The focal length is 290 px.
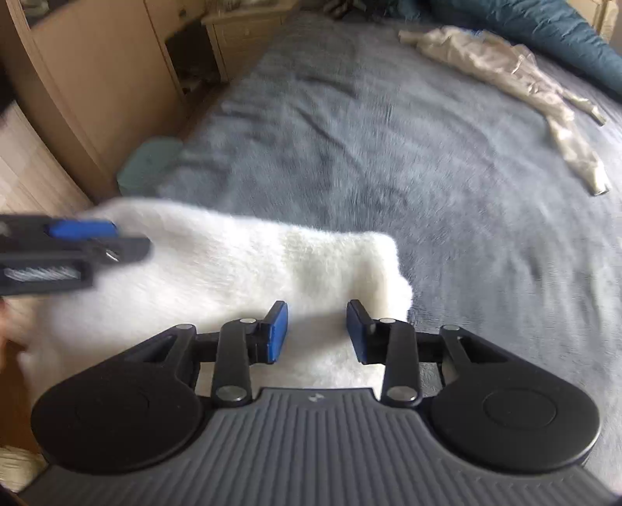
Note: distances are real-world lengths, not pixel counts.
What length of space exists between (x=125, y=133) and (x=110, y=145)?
86 mm

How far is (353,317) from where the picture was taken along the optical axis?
125 mm

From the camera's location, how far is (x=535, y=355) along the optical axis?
0.266m

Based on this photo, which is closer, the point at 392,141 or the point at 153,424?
the point at 153,424

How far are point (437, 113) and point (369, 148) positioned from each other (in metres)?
0.191

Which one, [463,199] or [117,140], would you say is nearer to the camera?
[463,199]

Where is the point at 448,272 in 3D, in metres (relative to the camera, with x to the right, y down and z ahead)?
(0.161, 0.024, 0.331)

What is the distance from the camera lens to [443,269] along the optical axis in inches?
13.15

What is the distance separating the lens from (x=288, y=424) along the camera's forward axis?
52 millimetres

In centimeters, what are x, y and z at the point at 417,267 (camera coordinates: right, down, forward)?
(12.1, 1.7, 33.6)

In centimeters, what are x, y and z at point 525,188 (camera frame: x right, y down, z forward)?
(35.0, -10.8, 38.8)

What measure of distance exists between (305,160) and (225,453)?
0.414m

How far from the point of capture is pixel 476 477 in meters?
0.035

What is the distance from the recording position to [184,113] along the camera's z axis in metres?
1.163

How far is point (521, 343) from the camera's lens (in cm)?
27.6

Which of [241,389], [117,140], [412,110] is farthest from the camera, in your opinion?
[117,140]

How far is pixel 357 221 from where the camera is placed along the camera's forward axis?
36.8 centimetres

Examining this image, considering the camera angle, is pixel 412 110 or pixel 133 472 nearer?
pixel 133 472

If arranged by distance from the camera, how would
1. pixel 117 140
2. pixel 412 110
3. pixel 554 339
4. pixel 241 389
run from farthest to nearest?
1. pixel 117 140
2. pixel 412 110
3. pixel 554 339
4. pixel 241 389

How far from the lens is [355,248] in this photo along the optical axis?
0.536ft

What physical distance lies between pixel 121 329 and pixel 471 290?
35.0 centimetres

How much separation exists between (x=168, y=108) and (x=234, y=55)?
0.500 meters

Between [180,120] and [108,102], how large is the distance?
0.444 meters
